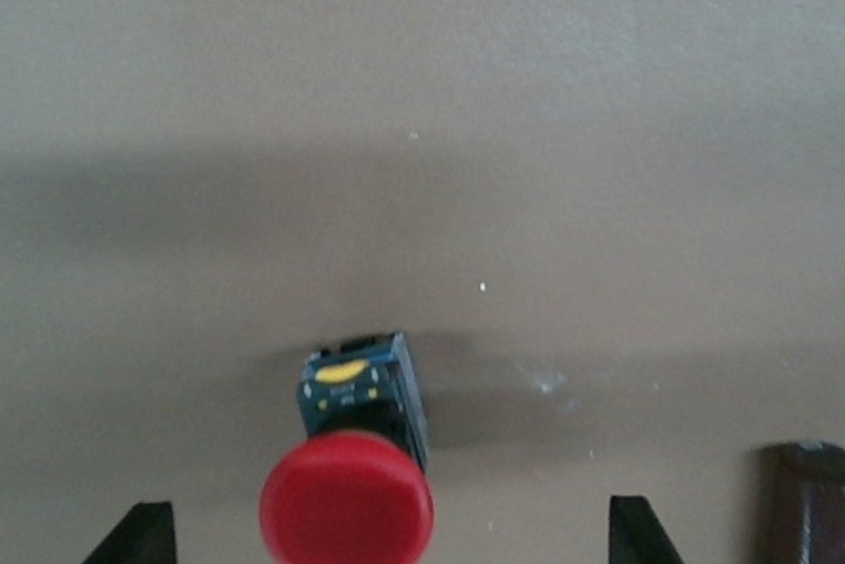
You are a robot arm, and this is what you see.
(1) In this picture, how far from the camera is the red button at pixel (346, 511)?
[1] 17.4 cm [2] 31.0 cm
Solution: 1
(2) Looking at the image, is the red button at pixel (346, 511) situated on the gripper's left or right?
[1] right [2] left
Solution: 2
